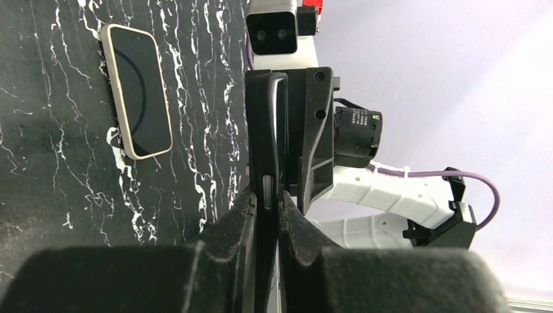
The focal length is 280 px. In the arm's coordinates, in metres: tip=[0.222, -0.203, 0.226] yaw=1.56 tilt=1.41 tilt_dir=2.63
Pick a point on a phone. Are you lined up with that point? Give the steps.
Phone: at (131, 52)
Spot straight below the gripper: (7, 196)
Offset right in the picture ≈ 0.091 m
Offset up in the picture ≈ 0.168 m
Picture right, in the arm's axes = (cos(yaw), sin(yaw)) = (cos(1.56), sin(1.56)) = (0.011, 1.000)
Picture up, in the arm's axes = (-sin(yaw), cos(yaw)) = (-1.000, 0.011)
Move = offset right × picture right + offset up × picture up = 0.091 × (0.011, 1.000) + 0.168 × (-1.000, 0.011) = (-0.167, 0.093) m
Goal = tip + move = (0.222, -0.203) + (-0.167, 0.093) = (0.055, -0.110) m
Length of the move = √((-0.167)² + 0.093²) = 0.191 m
Lined up (within 0.02 m)? 0.191 ≥ 0.02, so no
